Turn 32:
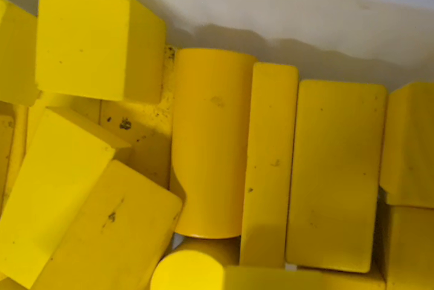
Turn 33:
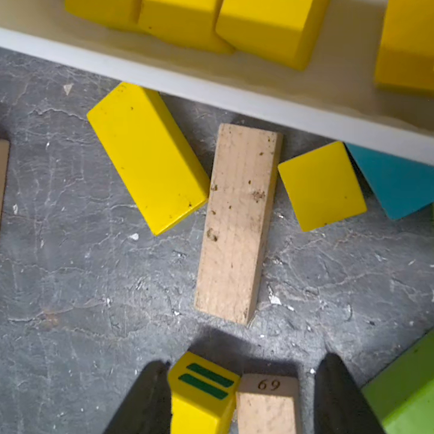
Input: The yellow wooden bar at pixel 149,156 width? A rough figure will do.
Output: 3 cm
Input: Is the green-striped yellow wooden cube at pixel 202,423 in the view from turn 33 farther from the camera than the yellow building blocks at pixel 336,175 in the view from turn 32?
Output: yes
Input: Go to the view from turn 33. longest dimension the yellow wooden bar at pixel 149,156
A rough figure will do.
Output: 6 cm
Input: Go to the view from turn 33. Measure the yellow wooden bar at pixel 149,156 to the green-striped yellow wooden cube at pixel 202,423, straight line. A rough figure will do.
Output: 10 cm
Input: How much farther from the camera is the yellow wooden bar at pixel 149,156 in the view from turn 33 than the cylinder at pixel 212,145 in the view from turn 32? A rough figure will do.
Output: 3 cm
